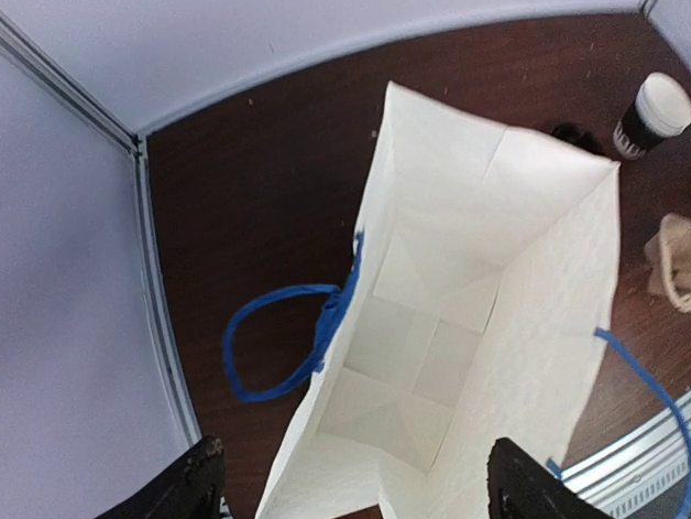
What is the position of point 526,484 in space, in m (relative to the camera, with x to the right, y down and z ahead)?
(0.041, 0.050, 0.066)

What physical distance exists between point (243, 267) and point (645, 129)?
603 mm

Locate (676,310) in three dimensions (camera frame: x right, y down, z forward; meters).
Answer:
(0.488, 0.071, 0.392)

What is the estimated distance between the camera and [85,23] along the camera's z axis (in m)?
0.353

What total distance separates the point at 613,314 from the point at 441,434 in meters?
0.283

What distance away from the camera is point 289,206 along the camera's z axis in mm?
500

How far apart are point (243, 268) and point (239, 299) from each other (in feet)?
0.138

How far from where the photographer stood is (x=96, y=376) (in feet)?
1.189

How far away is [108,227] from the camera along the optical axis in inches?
19.13

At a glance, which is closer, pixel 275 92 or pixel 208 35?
pixel 208 35

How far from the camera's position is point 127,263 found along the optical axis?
0.507 metres

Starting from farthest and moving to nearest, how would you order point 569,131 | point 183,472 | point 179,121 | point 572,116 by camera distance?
1. point 179,121
2. point 572,116
3. point 569,131
4. point 183,472

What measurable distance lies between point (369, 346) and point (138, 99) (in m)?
0.544

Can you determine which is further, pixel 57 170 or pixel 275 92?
pixel 275 92

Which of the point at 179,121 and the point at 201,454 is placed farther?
the point at 179,121

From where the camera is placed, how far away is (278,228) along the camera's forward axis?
1.622ft

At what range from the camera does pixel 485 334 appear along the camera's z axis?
41.9 cm

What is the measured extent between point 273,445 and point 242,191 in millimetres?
352

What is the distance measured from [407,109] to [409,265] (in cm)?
26.0

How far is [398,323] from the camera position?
44.4 cm

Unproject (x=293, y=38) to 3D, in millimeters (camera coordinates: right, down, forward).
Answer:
(-87, -361, 528)

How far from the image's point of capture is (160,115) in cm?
57.6

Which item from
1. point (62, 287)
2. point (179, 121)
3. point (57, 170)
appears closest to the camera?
point (62, 287)
